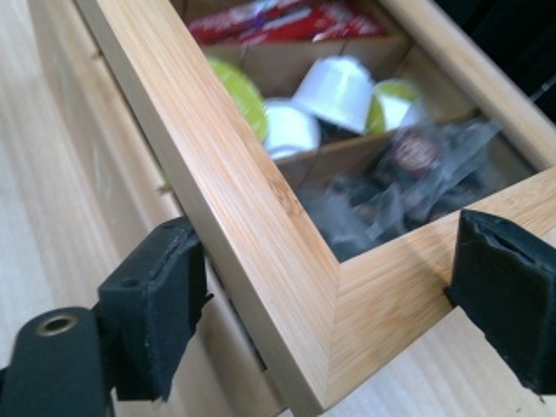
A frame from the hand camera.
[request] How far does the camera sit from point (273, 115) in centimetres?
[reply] approximately 19.1 centimetres
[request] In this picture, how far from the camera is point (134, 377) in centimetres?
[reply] approximately 6.8 centimetres
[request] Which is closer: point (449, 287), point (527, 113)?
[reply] point (449, 287)
